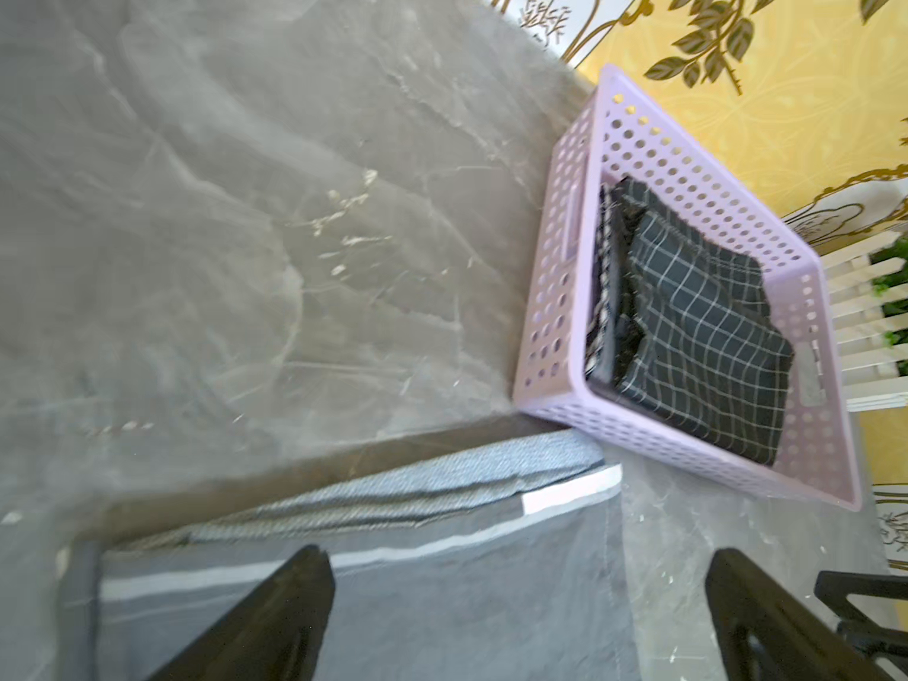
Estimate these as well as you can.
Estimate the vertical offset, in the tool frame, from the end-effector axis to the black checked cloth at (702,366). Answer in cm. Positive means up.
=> -8.0
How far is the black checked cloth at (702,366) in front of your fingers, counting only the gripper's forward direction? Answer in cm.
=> 23.2
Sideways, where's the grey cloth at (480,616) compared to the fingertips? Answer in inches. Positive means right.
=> -0.7
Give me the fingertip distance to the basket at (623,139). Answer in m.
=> 0.351
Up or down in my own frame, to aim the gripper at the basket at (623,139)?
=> up
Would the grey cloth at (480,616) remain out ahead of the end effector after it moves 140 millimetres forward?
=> no
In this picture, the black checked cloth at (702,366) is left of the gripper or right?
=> right
